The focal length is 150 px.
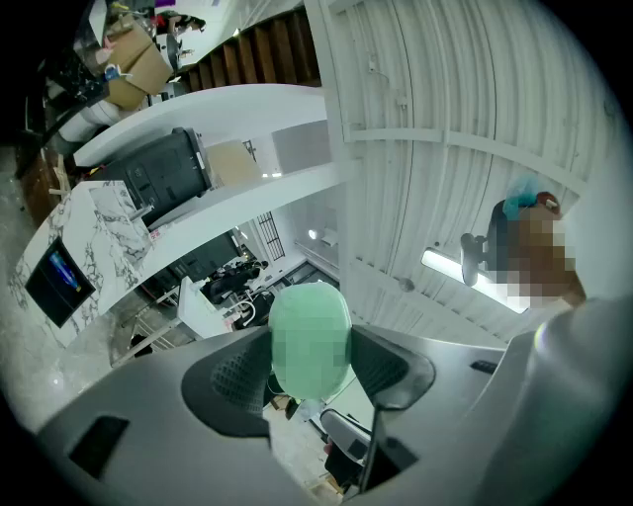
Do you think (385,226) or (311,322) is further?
(385,226)

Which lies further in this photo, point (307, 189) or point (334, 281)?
point (334, 281)

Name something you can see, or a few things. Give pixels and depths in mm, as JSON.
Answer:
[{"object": "soap", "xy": [310, 336], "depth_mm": 101}]

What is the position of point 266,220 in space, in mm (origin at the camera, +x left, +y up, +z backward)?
(2405, 1590, -7073)

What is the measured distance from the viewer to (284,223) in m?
7.509

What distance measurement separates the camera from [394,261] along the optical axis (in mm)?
1933

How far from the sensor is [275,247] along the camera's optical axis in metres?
7.735

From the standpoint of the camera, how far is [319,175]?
129.8cm

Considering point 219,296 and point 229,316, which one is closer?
point 229,316

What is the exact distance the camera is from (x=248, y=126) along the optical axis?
1706 millimetres

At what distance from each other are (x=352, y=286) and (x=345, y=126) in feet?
8.461

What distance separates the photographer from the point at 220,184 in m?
1.758

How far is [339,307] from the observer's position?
0.108 metres

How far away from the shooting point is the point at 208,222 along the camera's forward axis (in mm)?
862

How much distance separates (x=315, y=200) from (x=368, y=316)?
4776 mm

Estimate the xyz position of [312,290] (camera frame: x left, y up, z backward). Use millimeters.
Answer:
(2, -29, -113)

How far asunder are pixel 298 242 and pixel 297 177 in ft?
24.105

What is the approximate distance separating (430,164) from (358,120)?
84.9 centimetres
